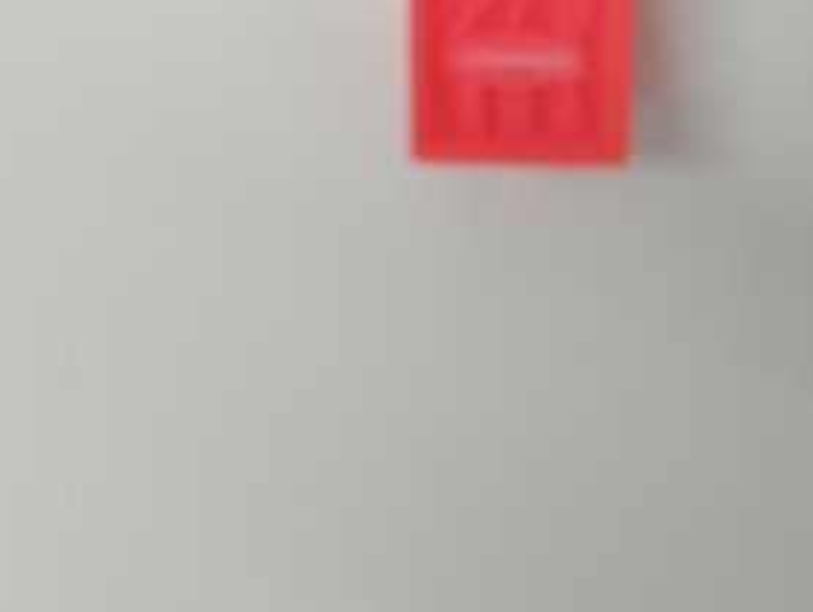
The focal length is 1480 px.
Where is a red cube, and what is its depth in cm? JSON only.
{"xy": [519, 7], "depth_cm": 35.5}
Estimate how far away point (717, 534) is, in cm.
44.7
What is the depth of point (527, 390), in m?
0.44
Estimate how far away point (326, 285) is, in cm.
42.7
